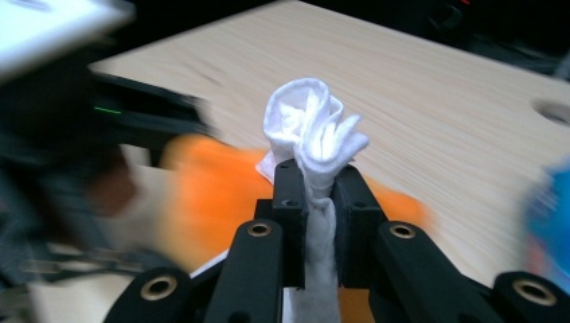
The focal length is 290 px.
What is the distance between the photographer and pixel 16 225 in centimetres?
12.1

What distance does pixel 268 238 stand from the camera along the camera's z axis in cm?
6.5

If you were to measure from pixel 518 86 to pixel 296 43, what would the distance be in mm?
330

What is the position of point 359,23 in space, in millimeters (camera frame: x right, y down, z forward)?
(143, -264, 557)

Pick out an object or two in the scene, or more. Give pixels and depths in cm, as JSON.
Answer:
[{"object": "bunched white wipe", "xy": [312, 127], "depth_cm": 9.8}, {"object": "orange plush", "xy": [215, 182], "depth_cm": 11.5}]

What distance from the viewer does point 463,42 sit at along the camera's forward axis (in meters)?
1.489

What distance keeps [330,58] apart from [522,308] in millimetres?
451

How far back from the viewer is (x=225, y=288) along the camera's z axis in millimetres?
51

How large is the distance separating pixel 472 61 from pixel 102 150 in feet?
1.639

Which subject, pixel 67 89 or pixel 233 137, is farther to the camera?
pixel 233 137

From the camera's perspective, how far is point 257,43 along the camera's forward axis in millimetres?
506

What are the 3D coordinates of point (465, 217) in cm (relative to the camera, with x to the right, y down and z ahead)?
(15.6, 4.8, 25.0)

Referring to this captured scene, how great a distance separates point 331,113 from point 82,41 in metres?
0.099

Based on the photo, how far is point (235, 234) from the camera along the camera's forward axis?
0.218 feet

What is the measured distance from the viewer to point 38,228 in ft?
0.407

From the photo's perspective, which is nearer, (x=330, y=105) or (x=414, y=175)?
(x=330, y=105)

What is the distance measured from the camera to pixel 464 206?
25.8cm

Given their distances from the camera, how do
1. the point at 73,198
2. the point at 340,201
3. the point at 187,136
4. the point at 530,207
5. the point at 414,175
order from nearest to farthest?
the point at 340,201
the point at 73,198
the point at 187,136
the point at 530,207
the point at 414,175
